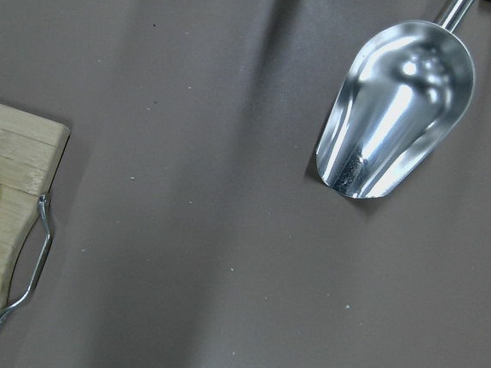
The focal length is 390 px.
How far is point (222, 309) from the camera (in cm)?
33.9
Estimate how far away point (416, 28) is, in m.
0.32
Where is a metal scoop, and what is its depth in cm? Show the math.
Position in the image: (404, 95)
Endpoints: (352, 66), (458, 120)
Size in pixels = sqrt((458 - 352)^2 + (120 - 66)^2) = 119 px
Real size: about 9.7 cm
Depth = focal length * real size / size in pixels = 390 * 9.7 / 119 = 31.8 cm
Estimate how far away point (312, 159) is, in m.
0.35
